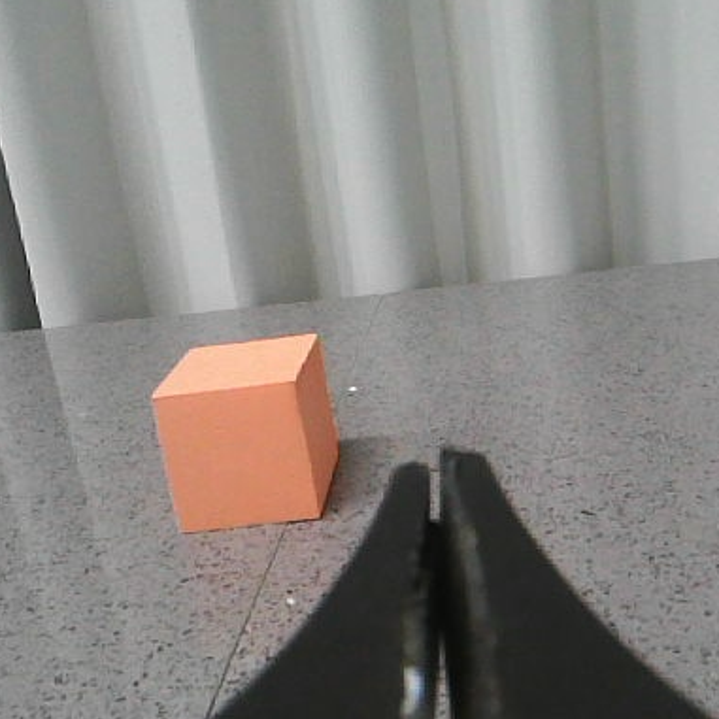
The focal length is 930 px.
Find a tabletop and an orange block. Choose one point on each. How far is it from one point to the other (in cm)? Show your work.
Tabletop: at (299, 568), depth ≈ 35.4 cm
Orange block: at (248, 431), depth ≈ 38.2 cm
Difference in the image plane ≈ 5.3 cm
Depth difference = 38.2 - 35.4 = 2.8 cm
Distance = sqrt(difference in the image plane^2 + depth difference^2) = sqrt(5.3^2 + 2.8^2) = 6.0 cm
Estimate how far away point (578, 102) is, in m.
0.690
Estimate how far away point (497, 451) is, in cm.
42.8
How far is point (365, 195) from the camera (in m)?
0.707
